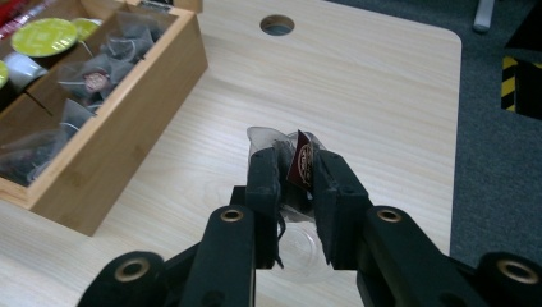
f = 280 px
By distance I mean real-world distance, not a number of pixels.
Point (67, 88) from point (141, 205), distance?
5.0 inches

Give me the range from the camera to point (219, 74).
13.6 inches

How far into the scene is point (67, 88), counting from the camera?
10.0 inches

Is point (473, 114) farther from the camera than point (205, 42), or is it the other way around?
Point (473, 114)

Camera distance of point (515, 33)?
47.2 inches

